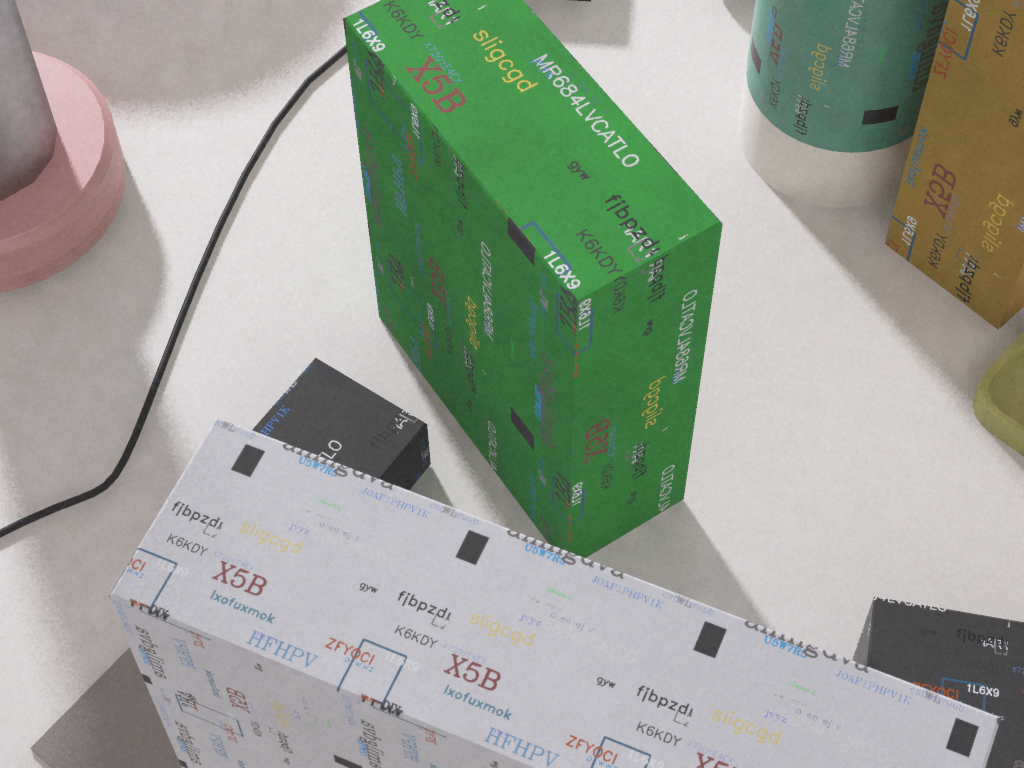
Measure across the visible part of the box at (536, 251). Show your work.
Physical span ≈ 21.7 cm
Edge pixels: (357, 12), (689, 455)
Span in the image = √((689 - 357)² + (455 - 12)²) = 554 px
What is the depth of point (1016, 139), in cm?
74.7
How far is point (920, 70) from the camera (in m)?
0.801
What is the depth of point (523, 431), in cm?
73.5
